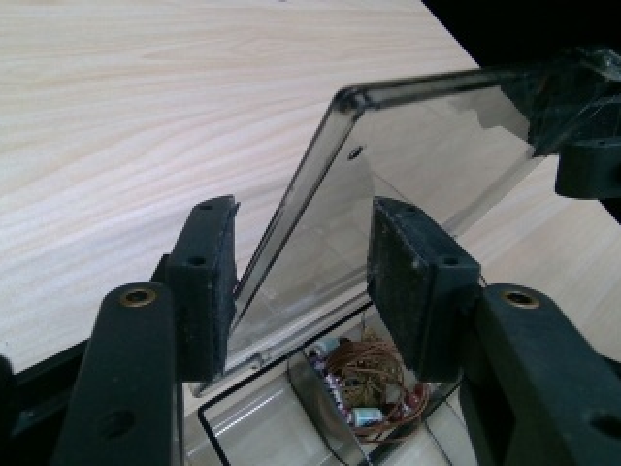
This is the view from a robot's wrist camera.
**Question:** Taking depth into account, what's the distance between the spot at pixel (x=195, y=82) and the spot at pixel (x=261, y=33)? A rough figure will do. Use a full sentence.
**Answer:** The distance separating the spot at pixel (x=195, y=82) and the spot at pixel (x=261, y=33) is roughly 99 millimeters.

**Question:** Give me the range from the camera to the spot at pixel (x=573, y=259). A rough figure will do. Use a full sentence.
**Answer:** Relative to the camera, the spot at pixel (x=573, y=259) sits at a depth of 405 millimeters.

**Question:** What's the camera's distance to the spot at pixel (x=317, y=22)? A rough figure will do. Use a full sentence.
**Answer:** The distance between the lens and the spot at pixel (x=317, y=22) is 407 millimeters.

